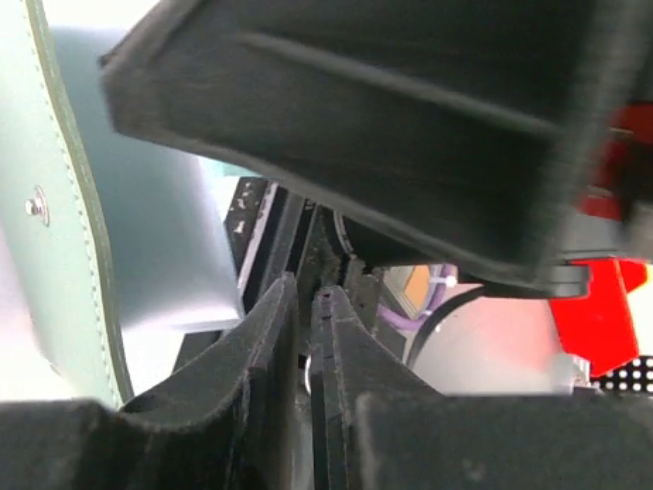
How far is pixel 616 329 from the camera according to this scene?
1.789 ft

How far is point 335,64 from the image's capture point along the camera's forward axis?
0.07 meters

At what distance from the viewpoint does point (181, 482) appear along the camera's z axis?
52 millimetres

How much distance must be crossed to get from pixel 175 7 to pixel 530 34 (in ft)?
0.16

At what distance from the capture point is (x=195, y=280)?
189 millimetres

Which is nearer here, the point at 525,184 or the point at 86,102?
the point at 525,184

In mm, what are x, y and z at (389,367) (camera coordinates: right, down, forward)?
(10, 20, 89)

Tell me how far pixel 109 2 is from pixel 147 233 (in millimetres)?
90

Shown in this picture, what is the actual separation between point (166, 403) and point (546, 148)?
0.191 ft

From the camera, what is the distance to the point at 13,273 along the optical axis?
0.545 feet

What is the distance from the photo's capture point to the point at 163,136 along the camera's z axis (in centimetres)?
9.5

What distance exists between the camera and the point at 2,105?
5.11 inches

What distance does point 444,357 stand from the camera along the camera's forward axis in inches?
15.14

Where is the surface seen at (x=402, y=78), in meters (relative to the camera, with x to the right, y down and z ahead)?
(0.010, -0.022, 0.071)

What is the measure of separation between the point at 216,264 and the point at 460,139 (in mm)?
136

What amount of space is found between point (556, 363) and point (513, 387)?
130mm

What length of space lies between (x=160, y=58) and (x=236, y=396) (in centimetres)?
5.2

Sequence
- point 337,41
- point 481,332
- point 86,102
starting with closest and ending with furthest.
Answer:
point 337,41 → point 86,102 → point 481,332

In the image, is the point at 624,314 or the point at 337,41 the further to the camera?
the point at 624,314

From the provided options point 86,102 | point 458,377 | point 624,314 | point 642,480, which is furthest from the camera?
point 624,314

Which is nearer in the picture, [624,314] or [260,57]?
[260,57]

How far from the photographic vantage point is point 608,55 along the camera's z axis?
0.05 metres

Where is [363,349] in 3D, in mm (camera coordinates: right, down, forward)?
(7, 18, 97)
